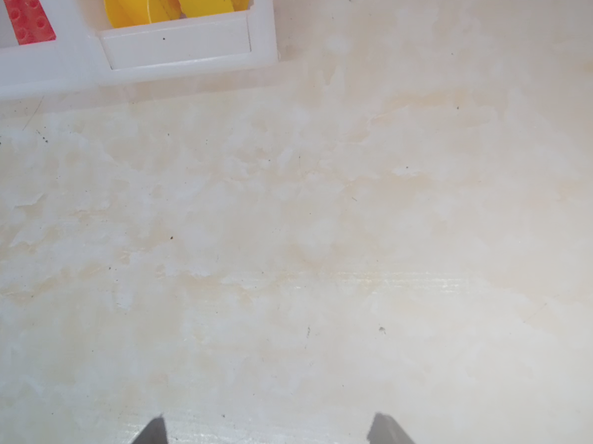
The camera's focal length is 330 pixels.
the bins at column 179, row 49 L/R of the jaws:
left
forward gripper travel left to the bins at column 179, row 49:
16.8 cm
